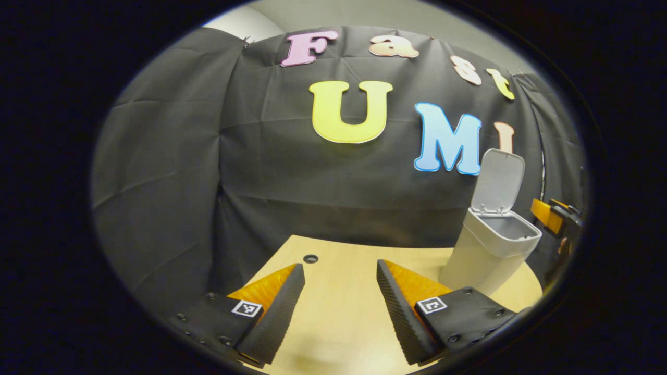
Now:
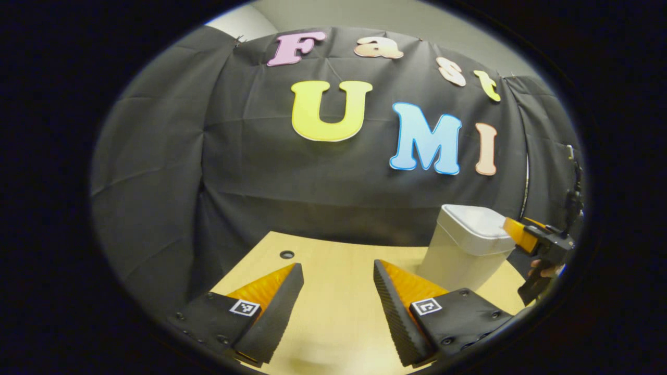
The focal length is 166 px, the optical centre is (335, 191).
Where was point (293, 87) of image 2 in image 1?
[311, 88]
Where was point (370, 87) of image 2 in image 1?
[390, 87]
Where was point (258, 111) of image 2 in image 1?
[276, 113]
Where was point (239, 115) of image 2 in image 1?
[257, 117]
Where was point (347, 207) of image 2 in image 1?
[372, 209]
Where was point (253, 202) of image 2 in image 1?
[275, 206]
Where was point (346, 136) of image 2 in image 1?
[369, 137]
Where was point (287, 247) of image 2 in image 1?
[310, 251]
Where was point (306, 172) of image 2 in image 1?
[330, 175]
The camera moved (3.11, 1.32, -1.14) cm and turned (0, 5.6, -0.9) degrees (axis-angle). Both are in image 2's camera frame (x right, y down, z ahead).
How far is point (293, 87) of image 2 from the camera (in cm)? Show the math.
Match in image 1: (311, 88)
Lens distortion: too large to triangulate
Depth: about 55.7 cm
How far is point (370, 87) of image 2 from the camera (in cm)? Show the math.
Match in image 1: (390, 87)
Lens distortion: too large to triangulate
Depth: about 54.4 cm
